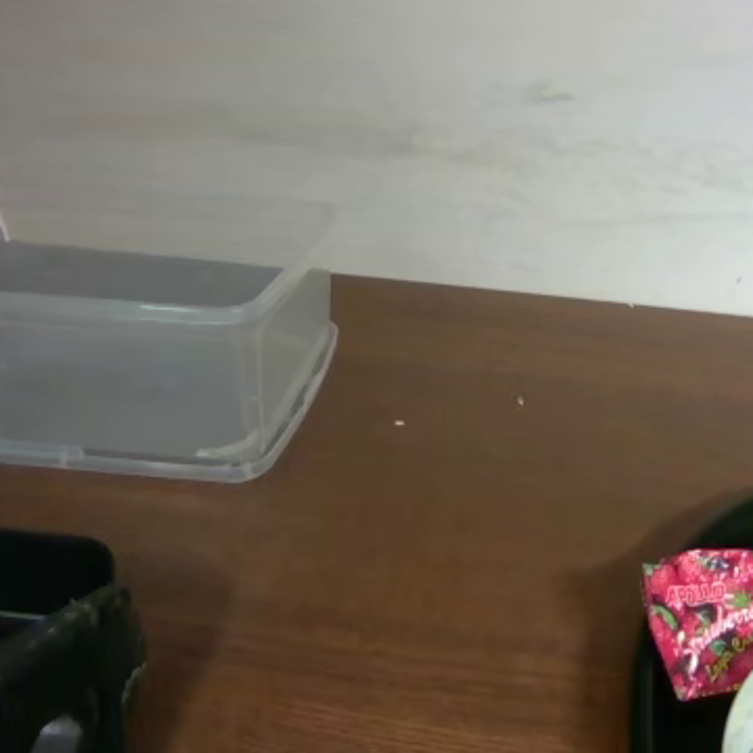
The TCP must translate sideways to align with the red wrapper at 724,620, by 106 mm to the right.
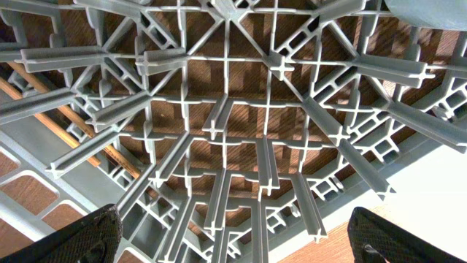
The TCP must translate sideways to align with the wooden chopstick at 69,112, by 155 mm to the left.
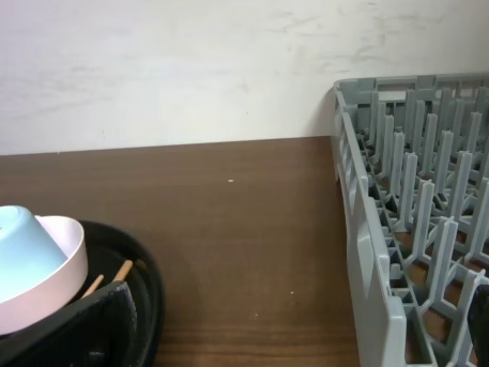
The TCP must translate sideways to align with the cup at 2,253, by 241 mm to the left.
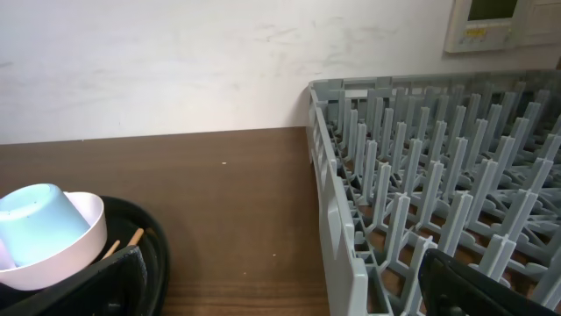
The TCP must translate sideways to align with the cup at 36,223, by 241 mm to the left.
